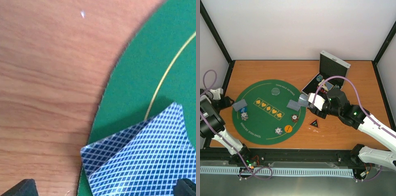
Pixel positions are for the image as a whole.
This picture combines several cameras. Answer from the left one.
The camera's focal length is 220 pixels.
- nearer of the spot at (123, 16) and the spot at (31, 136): the spot at (31, 136)
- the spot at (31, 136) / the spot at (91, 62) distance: 6.0 centimetres
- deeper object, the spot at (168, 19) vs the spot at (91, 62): the spot at (168, 19)
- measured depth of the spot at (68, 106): 13.8 centimetres
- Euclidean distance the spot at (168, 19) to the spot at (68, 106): 10.6 centimetres
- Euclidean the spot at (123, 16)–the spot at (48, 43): 5.9 centimetres
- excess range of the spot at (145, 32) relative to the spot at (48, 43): 2.7 centimetres
